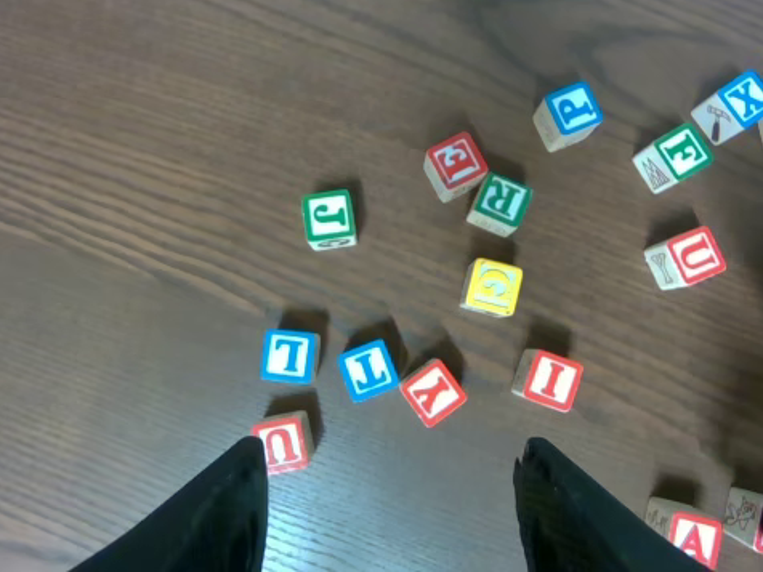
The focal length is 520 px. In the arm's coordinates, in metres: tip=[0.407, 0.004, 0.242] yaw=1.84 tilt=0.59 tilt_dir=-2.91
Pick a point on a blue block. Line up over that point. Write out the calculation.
Blue block: at (364, 362)
Spot straight below the gripper: (375, 388)
Error right in the picture ≈ -0.007 m
Error up in the picture ≈ 0.015 m
Picture right, in the arm's axes = (cos(yaw), sin(yaw)) = (cos(1.84), sin(1.84)) = (-0.266, 0.964)
Picture up, in the arm's axes = (-sin(yaw), cos(yaw)) = (-0.964, -0.266)
Move = error right * picture right + error up * picture up = -0.007 * (-0.266, 0.964) + 0.015 * (-0.964, -0.266) = (-0.013, -0.011) m
Target = tip + move = (0.407, 0.004) + (-0.013, -0.011) = (0.394, -0.007) m
Length of the move = sqrt((-0.013)^2 + (-0.011)^2) = 0.017 m
Lined up before the move (within 0.02 m)? 0.017 < 0.02, so yes
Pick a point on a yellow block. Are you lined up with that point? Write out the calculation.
Yellow block: at (489, 289)
Spot straight below the gripper: (375, 388)
Error right in the picture ≈ 0.069 m
Error up in the picture ≈ 0.061 m
Picture right, in the arm's axes = (cos(yaw), sin(yaw)) = (cos(1.84), sin(1.84)) = (-0.266, 0.964)
Picture up, in the arm's axes = (-sin(yaw), cos(yaw)) = (-0.964, -0.266)
Move = error right * picture right + error up * picture up = 0.069 * (-0.266, 0.964) + 0.061 * (-0.964, -0.266) = (-0.077, 0.050) m
Target = tip + move = (0.407, 0.004) + (-0.077, 0.050) = (0.330, 0.054) m
Length of the move = sqrt((-0.077)^2 + 0.050^2) = 0.092 m
Lined up (within 0.02 m)? 0.092 >= 0.02, so no
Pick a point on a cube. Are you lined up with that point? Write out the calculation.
Cube: at (685, 260)
Spot straight below the gripper: (375, 388)
Error right in the picture ≈ 0.192 m
Error up in the picture ≈ 0.081 m
Picture right, in the arm's axes = (cos(yaw), sin(yaw)) = (cos(1.84), sin(1.84)) = (-0.266, 0.964)
Picture up, in the arm's axes = (-sin(yaw), cos(yaw)) = (-0.964, -0.266)
Move = error right * picture right + error up * picture up = 0.192 * (-0.266, 0.964) + 0.081 * (-0.964, -0.266) = (-0.129, 0.164) m
Target = tip + move = (0.407, 0.004) + (-0.129, 0.164) = (0.278, 0.168) m
Length of the move = sqrt((-0.129)^2 + 0.164^2) = 0.209 m
Lined up (within 0.02 m)? 0.209 >= 0.02, so no
